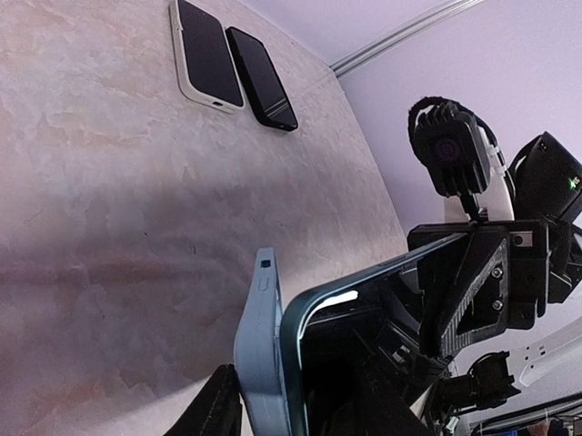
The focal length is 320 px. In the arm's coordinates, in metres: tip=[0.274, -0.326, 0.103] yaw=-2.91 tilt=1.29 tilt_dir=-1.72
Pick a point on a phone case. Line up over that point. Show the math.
Phone case: pixel (195, 94)
Spot straight below the gripper: (151, 386)
Offset right in the picture: about -0.026 m (measured in the arm's xy plane; from this camera angle, the point appears right of the landing spot)
Offset up in the picture: about 0.222 m
Picture right, in the arm's axes = (cos(yaw), sin(yaw)) = (cos(-2.91), sin(-2.91)) = (-0.973, -0.230)
Picture up, in the arm's axes = (-sin(yaw), cos(yaw)) = (0.230, -0.973)
Move = offset right * picture right + offset up * picture up = -0.026 * (-0.973, -0.230) + 0.222 * (0.230, -0.973) = (0.076, -0.210) m
Target = tip + move = (0.274, -0.326) + (0.076, -0.210) = (0.350, -0.536) m
Length of the move = sqrt(0.076^2 + (-0.210)^2) = 0.223 m
Lined up before moving (within 0.02 m)? 0.223 >= 0.02, so no
